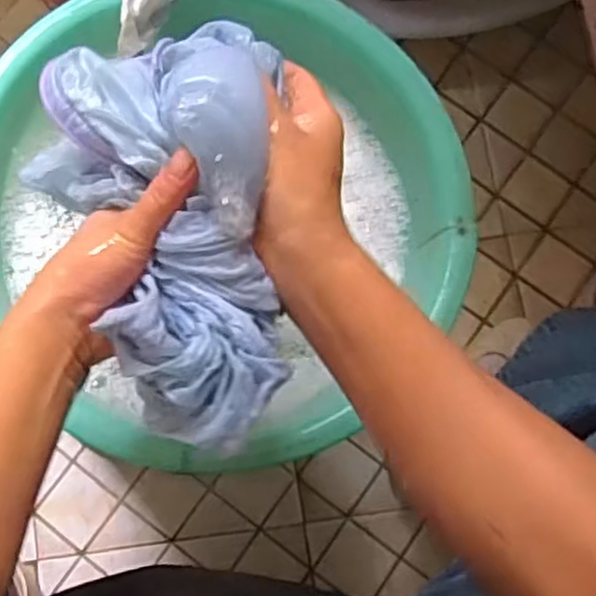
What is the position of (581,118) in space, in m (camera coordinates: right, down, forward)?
(0.346, -0.227, 0.998)

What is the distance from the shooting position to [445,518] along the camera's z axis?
349mm

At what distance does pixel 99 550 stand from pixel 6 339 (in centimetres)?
54.0

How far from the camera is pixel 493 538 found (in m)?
0.34

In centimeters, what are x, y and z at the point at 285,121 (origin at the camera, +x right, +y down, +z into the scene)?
(-0.9, -8.6, 36.3)

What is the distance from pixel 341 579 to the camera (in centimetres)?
82.8

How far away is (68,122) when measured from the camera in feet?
1.16

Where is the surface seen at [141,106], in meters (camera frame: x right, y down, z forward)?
(-0.081, -0.097, 0.362)

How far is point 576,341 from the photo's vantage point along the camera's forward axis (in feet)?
2.17

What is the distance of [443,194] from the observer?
54.6cm

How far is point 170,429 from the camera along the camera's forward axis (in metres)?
0.35

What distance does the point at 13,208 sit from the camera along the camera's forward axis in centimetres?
52.8

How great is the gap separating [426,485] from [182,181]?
179 mm

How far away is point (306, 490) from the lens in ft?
2.81

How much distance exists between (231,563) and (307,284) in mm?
558

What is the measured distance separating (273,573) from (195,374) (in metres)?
0.56
